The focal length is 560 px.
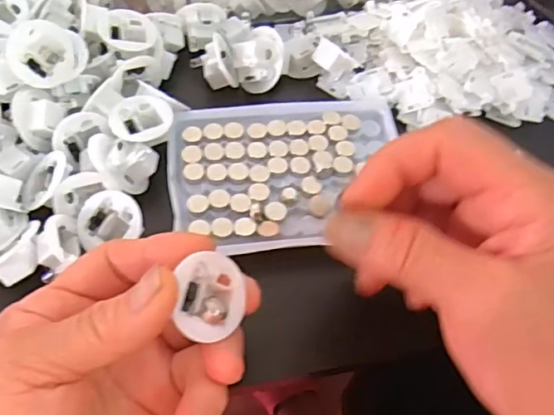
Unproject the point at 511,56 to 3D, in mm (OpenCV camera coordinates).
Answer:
(145, -94, 346)

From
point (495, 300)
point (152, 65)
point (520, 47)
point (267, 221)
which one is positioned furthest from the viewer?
point (520, 47)

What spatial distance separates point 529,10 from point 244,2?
199 mm

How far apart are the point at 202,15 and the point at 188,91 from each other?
0.153ft

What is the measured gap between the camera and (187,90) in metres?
0.35

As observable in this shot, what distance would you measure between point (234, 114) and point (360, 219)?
0.469 feet

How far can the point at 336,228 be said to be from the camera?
21.0 centimetres

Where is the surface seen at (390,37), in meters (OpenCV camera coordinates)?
(0.071, -0.107, 0.351)

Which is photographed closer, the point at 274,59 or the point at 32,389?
the point at 32,389

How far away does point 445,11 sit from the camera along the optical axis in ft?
1.16

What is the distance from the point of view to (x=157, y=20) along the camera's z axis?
13.13 inches

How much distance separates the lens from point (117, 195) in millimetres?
273

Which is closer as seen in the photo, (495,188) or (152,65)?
(495,188)

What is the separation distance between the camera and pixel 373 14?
0.36 m

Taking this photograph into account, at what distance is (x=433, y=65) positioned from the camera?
33.7 cm

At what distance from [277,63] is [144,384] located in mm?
197

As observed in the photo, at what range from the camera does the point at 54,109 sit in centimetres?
29.2

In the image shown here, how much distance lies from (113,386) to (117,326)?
0.05 m

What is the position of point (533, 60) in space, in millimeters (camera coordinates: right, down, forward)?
(163, -93, 355)

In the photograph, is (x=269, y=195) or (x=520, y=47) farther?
(x=520, y=47)

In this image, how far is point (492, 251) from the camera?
19.1cm

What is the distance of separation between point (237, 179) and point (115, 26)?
0.379 feet

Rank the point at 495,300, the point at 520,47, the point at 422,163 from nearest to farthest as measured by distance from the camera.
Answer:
the point at 495,300, the point at 422,163, the point at 520,47
